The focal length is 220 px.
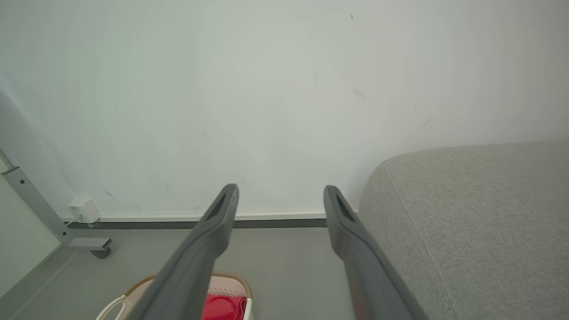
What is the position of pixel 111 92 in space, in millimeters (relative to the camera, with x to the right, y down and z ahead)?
(-475, -232, 582)

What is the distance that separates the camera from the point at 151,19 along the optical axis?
47.9 centimetres

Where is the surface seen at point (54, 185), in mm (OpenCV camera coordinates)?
(-902, 34, 810)

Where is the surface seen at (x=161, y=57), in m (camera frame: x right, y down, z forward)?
(-0.298, -0.292, 0.520)

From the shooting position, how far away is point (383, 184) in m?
0.401

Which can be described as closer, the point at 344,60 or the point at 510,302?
the point at 510,302

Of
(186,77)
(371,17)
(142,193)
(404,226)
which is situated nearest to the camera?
(404,226)

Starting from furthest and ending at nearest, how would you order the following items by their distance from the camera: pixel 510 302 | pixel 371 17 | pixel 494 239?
pixel 371 17, pixel 494 239, pixel 510 302

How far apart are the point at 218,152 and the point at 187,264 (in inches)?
23.92

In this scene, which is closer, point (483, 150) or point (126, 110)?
point (483, 150)

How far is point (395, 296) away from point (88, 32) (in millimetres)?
783

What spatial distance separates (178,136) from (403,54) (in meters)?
0.608

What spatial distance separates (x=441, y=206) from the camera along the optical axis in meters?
0.294

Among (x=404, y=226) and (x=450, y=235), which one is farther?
(x=404, y=226)

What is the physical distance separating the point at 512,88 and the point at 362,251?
66.1 centimetres

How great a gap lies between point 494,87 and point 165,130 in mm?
838

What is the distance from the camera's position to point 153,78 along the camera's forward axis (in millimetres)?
549

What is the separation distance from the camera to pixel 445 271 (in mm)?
232

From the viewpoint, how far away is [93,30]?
19.71 inches

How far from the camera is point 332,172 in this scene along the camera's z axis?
63.5cm

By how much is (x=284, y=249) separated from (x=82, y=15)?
818mm

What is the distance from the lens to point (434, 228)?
0.276 metres

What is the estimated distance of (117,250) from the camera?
0.787m
